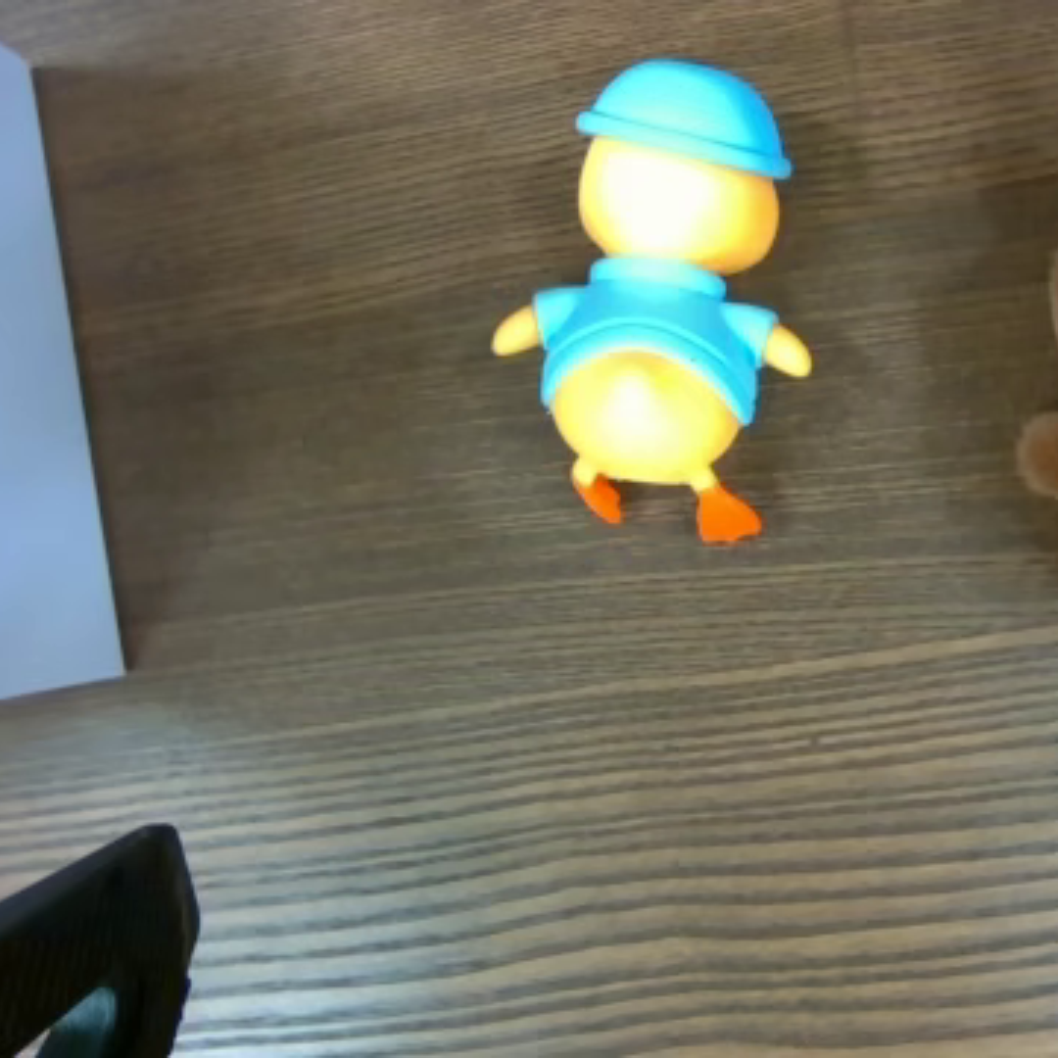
The real-world length of the blue hat comes to approximately 1.7 inches.
As far as I can tell, the blue hat is 8.8 inches from the camera.
